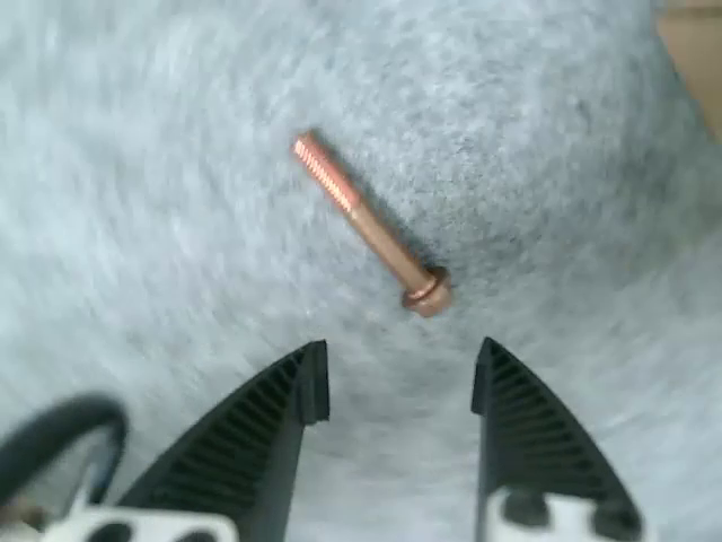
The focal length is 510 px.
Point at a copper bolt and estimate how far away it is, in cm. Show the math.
Position in the image: (426, 296)
Opposite edges: (299, 159), (444, 308)
Span in the image = √((444 − 299)² + (308 − 159)²) = 208 px
Physical span ≈ 7.3 cm
Distance = focal length × physical span ÷ span in the image = 510 × 7.3 ÷ 208 = 17.9 cm
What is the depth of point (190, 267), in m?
0.182
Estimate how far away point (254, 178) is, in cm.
16.9
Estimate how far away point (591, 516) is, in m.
0.079
